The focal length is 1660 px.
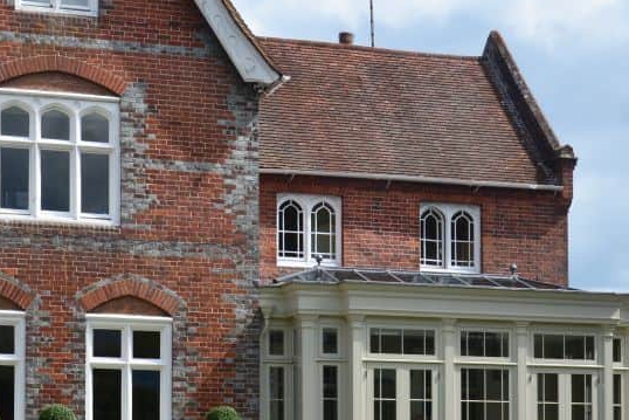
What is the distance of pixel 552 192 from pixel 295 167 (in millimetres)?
5873

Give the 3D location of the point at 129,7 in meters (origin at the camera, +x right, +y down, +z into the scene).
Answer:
(-3.22, -3.51, 28.77)

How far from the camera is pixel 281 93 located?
113 feet

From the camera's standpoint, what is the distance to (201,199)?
95.3 feet

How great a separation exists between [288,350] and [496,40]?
10.7m

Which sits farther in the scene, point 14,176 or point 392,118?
point 392,118

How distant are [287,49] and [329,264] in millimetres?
5429

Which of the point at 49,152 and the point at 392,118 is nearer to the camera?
the point at 49,152

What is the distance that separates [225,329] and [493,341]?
4811 mm

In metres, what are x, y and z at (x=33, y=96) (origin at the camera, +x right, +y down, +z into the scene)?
(-4.74, -1.91, 27.98)

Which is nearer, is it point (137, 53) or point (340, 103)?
point (137, 53)

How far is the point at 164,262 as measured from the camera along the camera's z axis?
28.7 meters

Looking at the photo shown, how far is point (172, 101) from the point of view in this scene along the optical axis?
94.9ft

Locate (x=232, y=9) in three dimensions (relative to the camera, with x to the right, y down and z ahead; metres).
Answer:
(-1.45, -3.52, 29.22)

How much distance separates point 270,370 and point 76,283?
3.98 m

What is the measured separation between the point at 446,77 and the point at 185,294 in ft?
33.9

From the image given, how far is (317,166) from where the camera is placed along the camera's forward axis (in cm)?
3271

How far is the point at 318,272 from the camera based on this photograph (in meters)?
32.0

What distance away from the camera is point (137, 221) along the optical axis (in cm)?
2854

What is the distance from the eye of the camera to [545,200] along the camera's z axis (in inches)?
1369

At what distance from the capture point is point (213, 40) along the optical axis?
2935 centimetres
